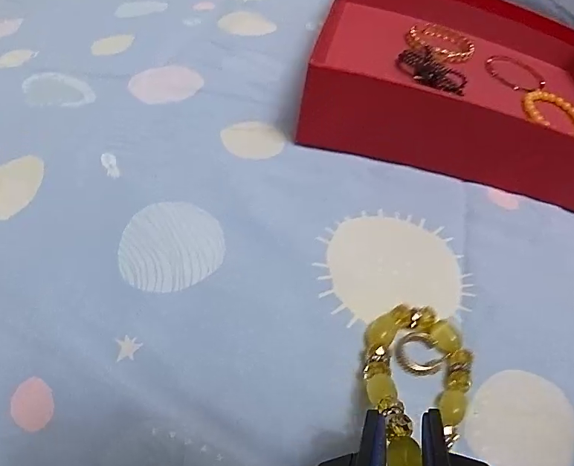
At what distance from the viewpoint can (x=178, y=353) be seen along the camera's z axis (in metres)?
0.156

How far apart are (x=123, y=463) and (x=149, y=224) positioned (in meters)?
0.100

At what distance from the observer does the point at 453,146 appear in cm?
21.9

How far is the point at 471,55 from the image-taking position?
0.355 metres

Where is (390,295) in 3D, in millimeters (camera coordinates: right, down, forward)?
(42, 25, 180)

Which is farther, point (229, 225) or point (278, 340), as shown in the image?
point (229, 225)

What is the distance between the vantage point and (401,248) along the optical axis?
0.649 ft

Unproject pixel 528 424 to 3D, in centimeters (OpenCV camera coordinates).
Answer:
(9.0, 7.2, 14.5)

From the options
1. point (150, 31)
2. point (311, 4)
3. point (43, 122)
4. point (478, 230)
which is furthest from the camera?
point (311, 4)

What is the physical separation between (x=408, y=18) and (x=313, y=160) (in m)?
0.244

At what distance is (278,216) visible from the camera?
8.01 inches

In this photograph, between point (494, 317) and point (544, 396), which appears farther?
point (494, 317)

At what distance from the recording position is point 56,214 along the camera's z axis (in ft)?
0.638

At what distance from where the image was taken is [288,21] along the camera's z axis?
350 millimetres

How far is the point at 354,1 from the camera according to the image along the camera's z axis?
0.390 m

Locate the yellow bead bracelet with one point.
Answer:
(415, 374)

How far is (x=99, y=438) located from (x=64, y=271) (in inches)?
2.82

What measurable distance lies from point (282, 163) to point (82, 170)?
0.334 feet
